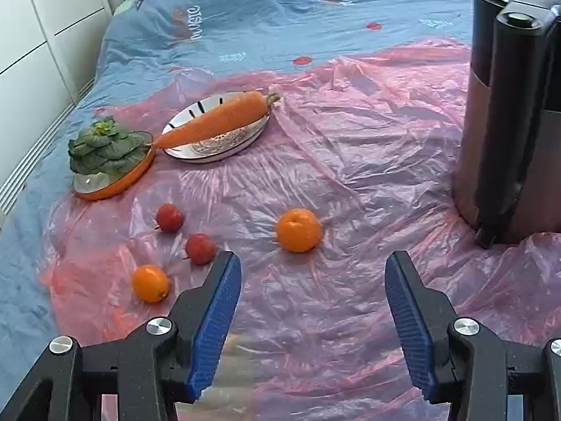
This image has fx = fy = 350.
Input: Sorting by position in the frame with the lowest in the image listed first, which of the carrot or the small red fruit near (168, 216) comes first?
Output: the small red fruit
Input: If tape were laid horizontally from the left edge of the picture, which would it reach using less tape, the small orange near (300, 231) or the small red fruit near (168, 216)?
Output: the small red fruit
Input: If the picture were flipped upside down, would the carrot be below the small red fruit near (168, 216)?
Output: yes
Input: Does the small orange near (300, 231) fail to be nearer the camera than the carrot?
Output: no
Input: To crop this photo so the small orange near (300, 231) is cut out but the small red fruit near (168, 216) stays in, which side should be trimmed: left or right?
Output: right
